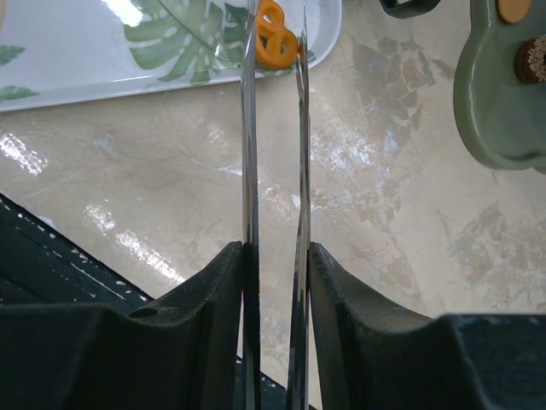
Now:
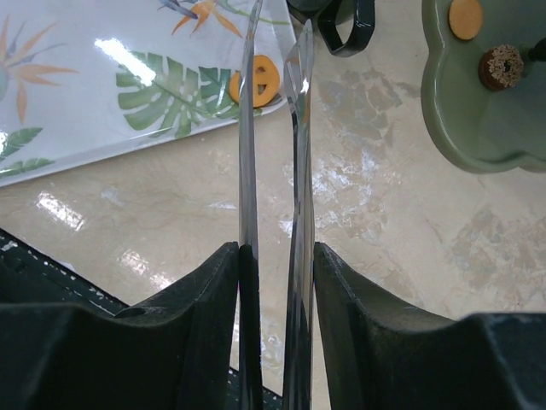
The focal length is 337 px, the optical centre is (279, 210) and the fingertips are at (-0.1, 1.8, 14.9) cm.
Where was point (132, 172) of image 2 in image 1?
[133, 119]
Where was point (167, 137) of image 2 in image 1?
[180, 83]
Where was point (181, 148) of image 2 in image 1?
[194, 98]
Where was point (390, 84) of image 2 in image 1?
[426, 60]
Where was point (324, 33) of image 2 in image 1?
out of view
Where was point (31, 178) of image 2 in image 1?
[7, 110]
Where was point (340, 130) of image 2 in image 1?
[369, 103]
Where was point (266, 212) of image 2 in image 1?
[279, 183]
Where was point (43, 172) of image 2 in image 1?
[24, 105]
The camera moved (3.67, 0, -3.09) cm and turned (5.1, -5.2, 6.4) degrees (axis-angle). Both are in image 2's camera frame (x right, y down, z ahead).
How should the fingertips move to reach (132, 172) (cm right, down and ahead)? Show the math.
Same point in image 1: (133, 119)
Lens distortion: small
With the camera's turn undone = (133, 119) rotated by (-5.1, 5.2, -6.4) degrees = (163, 167)
Shift in x = 163 - 132 = 31 px
Pixels from centre = 163 - 279 = -116 px
Depth = (focal length × move right - pixels from centre × move ahead) / shift = (337 × 3.67 - (-116) × (-3.09)) / 31 = (1236.79 - 358.44) / 31 = 878.35 / 31 = 28.3 cm
Right of the camera = (x - centre x) × depth / focal length = (132 - 279) × 28.3 / 337 = -12.3 cm
Down from the camera = (y - centre y) × depth / focal length = (172 - 210) × 28.3 / 337 = -3.2 cm
From the fingertips = (right, down, depth) - fingertips = (-12.3, -3.2, 28.3) - (-0.1, 1.8, 14.9) = (-12.2, -5.0, 13.4) cm
Between the fingers? no
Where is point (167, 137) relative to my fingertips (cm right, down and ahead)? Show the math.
Same point in image 1: (180, 83)
Lens distortion: small
With the camera's turn undone = (180, 83) rotated by (-5.1, 5.2, -6.4) degrees = (203, 128)
Shift in x = 203 - 167 = 36 px
Pixels from centre = 203 - 279 = -76 px
Depth = (focal length × move right - pixels from centre × move ahead) / shift = (337 × 3.67 - (-76) × (-3.09)) / 36 = (1236.79 - 234.84) / 36 = 1001.95 / 36 = 27.8 cm
Right of the camera = (x - centre x) × depth / focal length = (167 - 279) × 27.8 / 337 = -9.2 cm
Down from the camera = (y - centre y) × depth / focal length = (137 - 210) × 27.8 / 337 = -6.0 cm
From the fingertips = (right, down, depth) - fingertips = (-9.2, -6.0, 27.8) - (-0.1, 1.8, 14.9) = (-9.1, -7.8, 12.9) cm
Between the fingers? no
